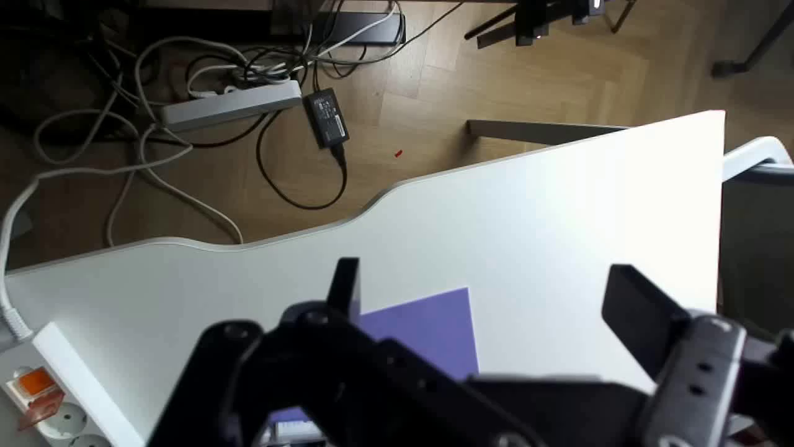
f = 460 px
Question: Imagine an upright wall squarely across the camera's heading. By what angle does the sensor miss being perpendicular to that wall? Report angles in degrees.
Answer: 21

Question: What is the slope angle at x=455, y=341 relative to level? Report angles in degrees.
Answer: 0

